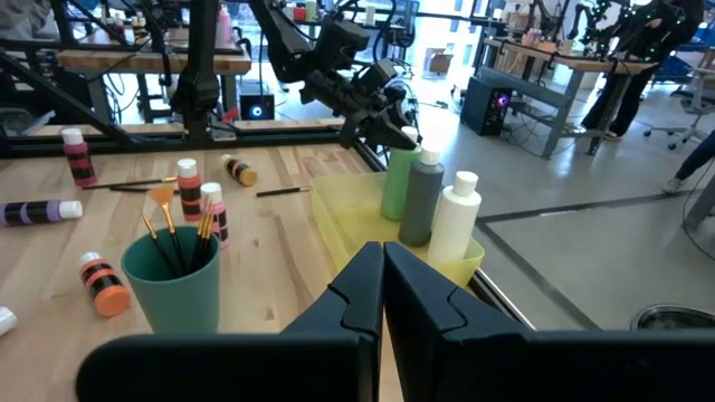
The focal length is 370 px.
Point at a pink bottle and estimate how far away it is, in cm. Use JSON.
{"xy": [75, 145], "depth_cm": 61.6}
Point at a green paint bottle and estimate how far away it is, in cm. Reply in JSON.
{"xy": [403, 156], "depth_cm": 58.4}
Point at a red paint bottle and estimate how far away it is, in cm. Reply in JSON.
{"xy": [190, 180], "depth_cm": 55.8}
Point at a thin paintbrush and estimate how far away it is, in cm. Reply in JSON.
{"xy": [152, 233], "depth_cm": 36.1}
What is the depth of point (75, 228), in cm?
54.7
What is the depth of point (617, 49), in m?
3.043
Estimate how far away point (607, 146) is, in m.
3.570
